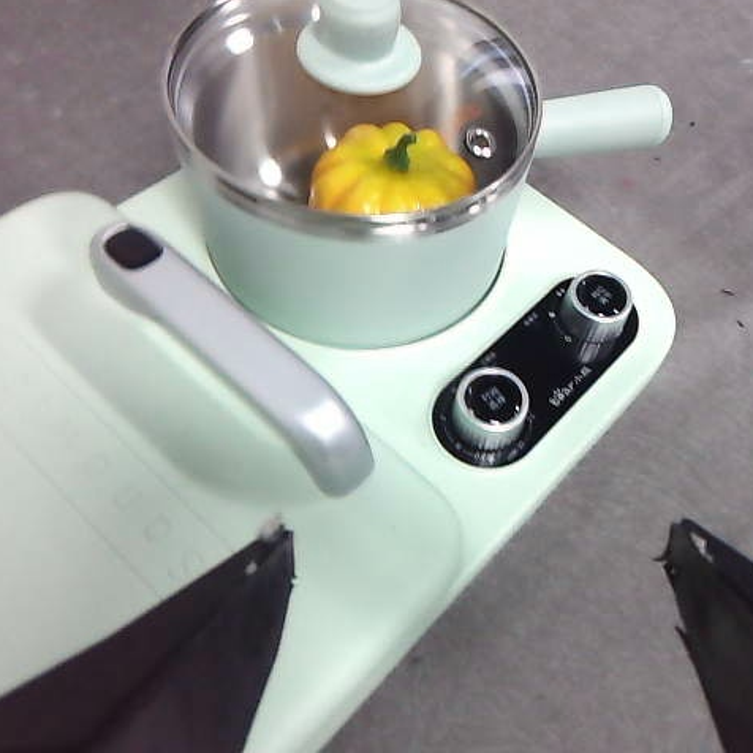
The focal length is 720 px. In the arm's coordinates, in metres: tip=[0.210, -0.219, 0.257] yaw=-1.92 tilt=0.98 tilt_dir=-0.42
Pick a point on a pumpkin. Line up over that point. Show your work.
Pumpkin: at (389, 171)
Spot straight below the gripper: below the image
Error right in the image: about -0.034 m
Error up in the image: about 0.219 m
Image right, in the arm's axes = (cos(yaw), sin(yaw)) = (cos(-1.92), sin(-1.92)) = (-0.342, -0.940)
Image up, in the arm's axes = (-sin(yaw), cos(yaw)) = (0.940, -0.342)
Move = error right * image right + error up * image up = -0.034 * (-0.342, -0.940) + 0.219 * (0.940, -0.342) = (0.217, -0.043) m
New position = tip + move = (0.210, -0.219) + (0.217, -0.043) = (0.427, -0.262) m
Length of the move = sqrt(0.217^2 + (-0.043)^2) = 0.221 m
Lined up to begin with (within 0.02 m)? 0.221 >= 0.02, so no
